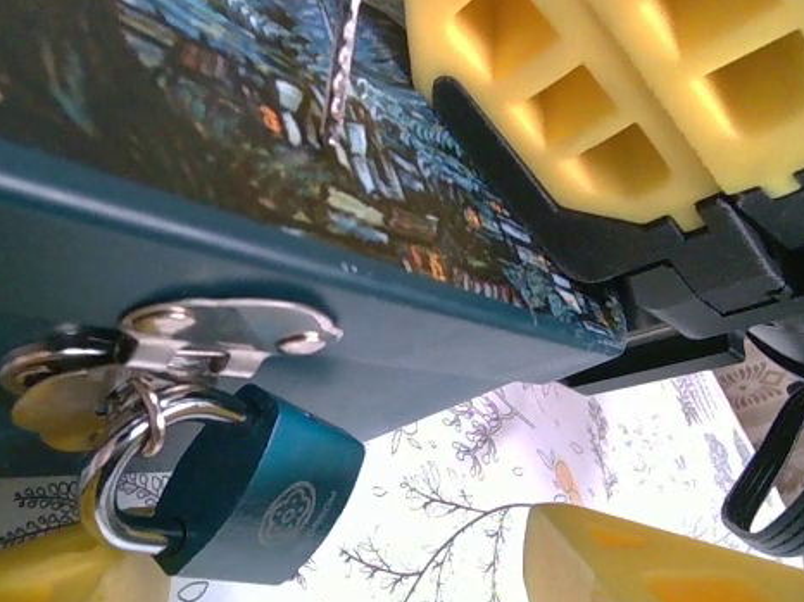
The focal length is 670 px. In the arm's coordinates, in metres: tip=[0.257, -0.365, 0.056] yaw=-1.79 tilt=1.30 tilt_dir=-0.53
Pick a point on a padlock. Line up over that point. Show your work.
Padlock: at (263, 497)
Going straight down, the gripper lands at: (178, 596)
Offset right in the image ≈ -0.020 m, ignoring height (the point only appears right of the landing spot because of the viewpoint)
Offset up in the image ≈ -0.002 m
Image right, in the arm's axes = (cos(yaw), sin(yaw)) = (cos(-1.79), sin(-1.79)) = (-0.217, -0.976)
Image up, in the arm's axes = (-sin(yaw), cos(yaw)) = (0.976, -0.217)
Move = offset right * image right + offset up * image up = -0.020 * (-0.217, -0.976) + (-0.002) * (0.976, -0.217) = (0.002, 0.020) m
Target = tip + move = (0.257, -0.365) + (0.002, 0.020) = (0.259, -0.345) m
Length of the move = sqrt(0.002^2 + 0.020^2) = 0.02010 m
Lined up before the move (within 0.02 m)? 0.02010 >= 0.02, so no
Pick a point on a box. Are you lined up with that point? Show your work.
Box: at (38, 256)
Going straight down, the gripper lands at: (178, 596)
Offset right in the image ≈ -0.059 m
Offset up in the image ≈ -0.004 m
Image right, in the arm's axes = (cos(yaw), sin(yaw)) = (cos(-1.79), sin(-1.79)) = (-0.217, -0.976)
Image up, in the arm's axes = (-sin(yaw), cos(yaw)) = (0.976, -0.217)
Move = offset right * image right + offset up * image up = -0.059 * (-0.217, -0.976) + (-0.004) * (0.976, -0.217) = (0.009, 0.058) m
Target = tip + move = (0.257, -0.365) + (0.009, 0.058) = (0.266, -0.307) m
Length of the move = sqrt(0.009^2 + 0.058^2) = 0.059 m
Lined up (within 0.02 m)? 0.059 >= 0.02, so no
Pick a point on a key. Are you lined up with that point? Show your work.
Key: at (347, 38)
Going straight down, the gripper lands at: (178, 596)
Offset right in the image ≈ -0.042 m, ignoring height (the point only appears right of the landing spot because of the viewpoint)
Offset up in the image ≈ 0.029 m
Image right, in the arm's axes = (cos(yaw), sin(yaw)) = (cos(-1.79), sin(-1.79)) = (-0.217, -0.976)
Image up, in the arm's axes = (-sin(yaw), cos(yaw)) = (0.976, -0.217)
Move = offset right * image right + offset up * image up = -0.042 * (-0.217, -0.976) + 0.029 * (0.976, -0.217) = (0.037, 0.035) m
Target = tip + move = (0.257, -0.365) + (0.037, 0.035) = (0.294, -0.330) m
Length of the move = sqrt(0.037^2 + 0.035^2) = 0.051 m
Lined up (within 0.02 m)? 0.051 >= 0.02, so no
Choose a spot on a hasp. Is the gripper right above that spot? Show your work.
Hasp: at (218, 330)
Going straight down, the gripper lands at: (178, 596)
Offset right in the image ≈ -0.041 m, ignoring height (the point only appears right of the landing spot because of the viewpoint)
Offset up in the image ≈ 0.001 m
Image right, in the arm's axes = (cos(yaw), sin(yaw)) = (cos(-1.79), sin(-1.79)) = (-0.217, -0.976)
Image up, in the arm's axes = (-sin(yaw), cos(yaw)) = (0.976, -0.217)
Move = offset right * image right + offset up * image up = -0.041 * (-0.217, -0.976) + 0.001 * (0.976, -0.217) = (0.010, 0.040) m
Target = tip + move = (0.257, -0.365) + (0.010, 0.040) = (0.267, -0.325) m
Length of the move = sqrt(0.010^2 + 0.040^2) = 0.041 m
Lined up (within 0.02 m)? 0.041 >= 0.02, so no
